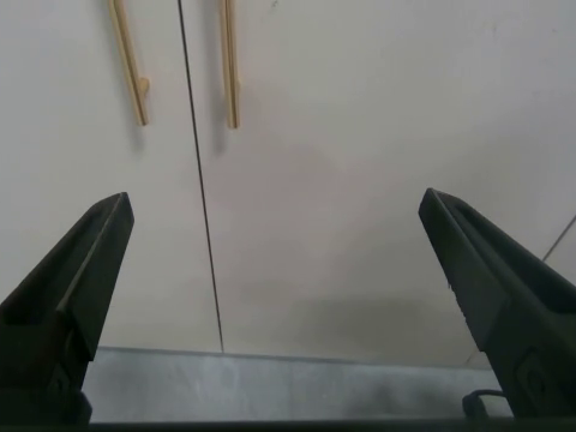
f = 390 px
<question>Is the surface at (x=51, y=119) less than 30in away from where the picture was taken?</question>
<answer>Yes</answer>
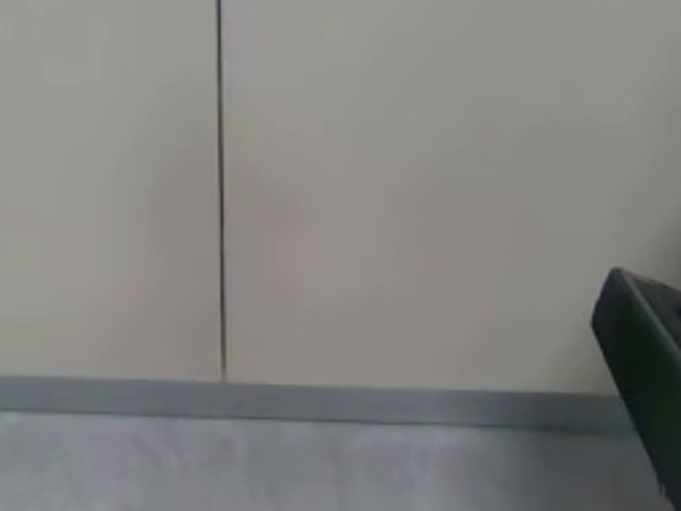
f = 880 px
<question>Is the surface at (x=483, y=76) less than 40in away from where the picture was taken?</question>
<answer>Yes</answer>
